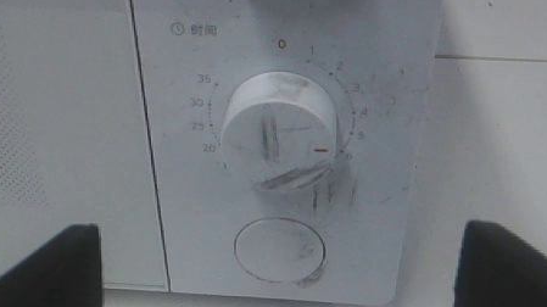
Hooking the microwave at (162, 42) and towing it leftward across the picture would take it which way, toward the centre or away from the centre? Away from the centre.
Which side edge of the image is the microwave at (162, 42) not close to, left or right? Right.
